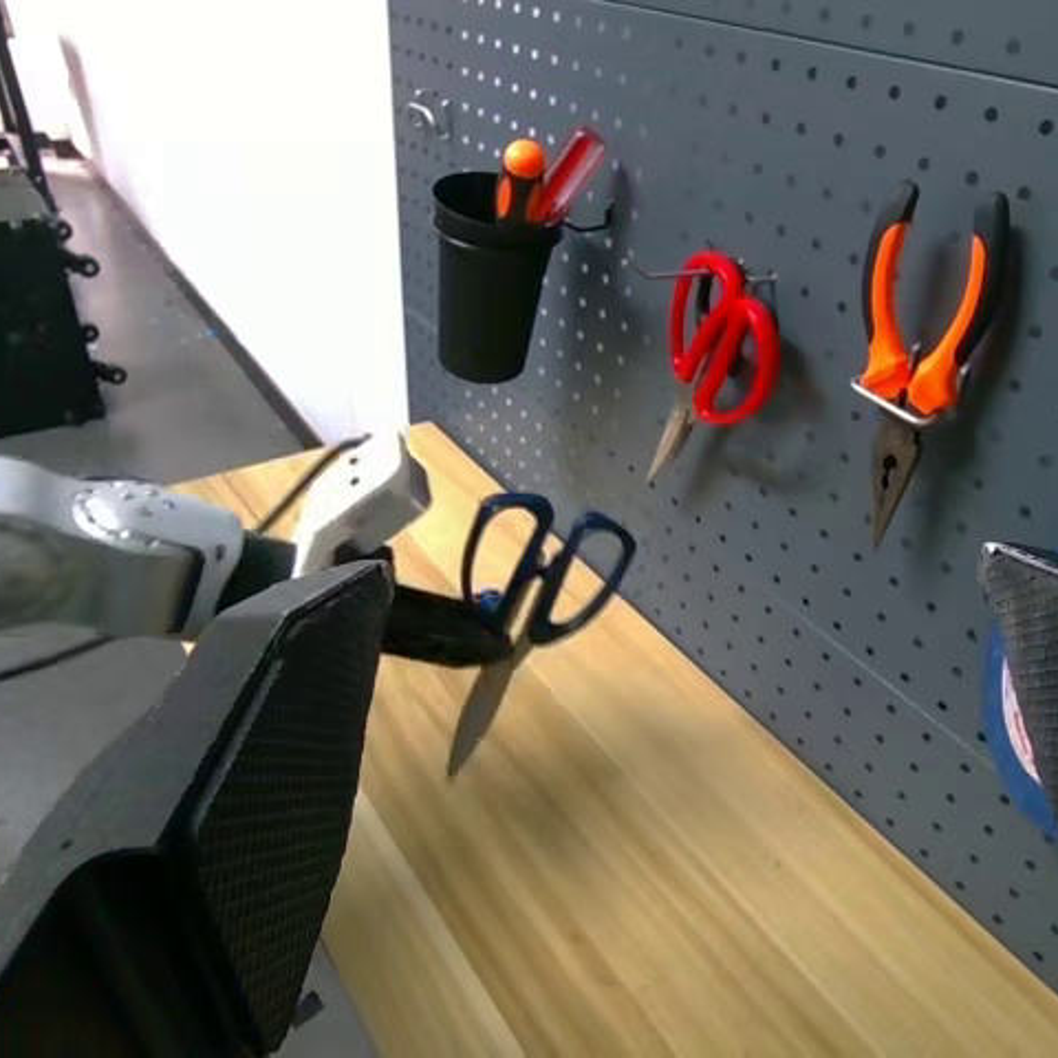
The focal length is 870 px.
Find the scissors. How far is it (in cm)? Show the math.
Location: (706, 362)
Opposite edges: (672, 364), (777, 378)
Apparent size = sqrt((777 - 672)^2 + (378 - 364)^2) = 106 px
Real size: about 5.7 cm
Depth = focal length * real size / apparent size = 870 * 5.7 / 106 = 46.8 cm
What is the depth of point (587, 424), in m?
0.65
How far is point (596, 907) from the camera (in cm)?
45.4
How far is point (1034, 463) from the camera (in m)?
0.37
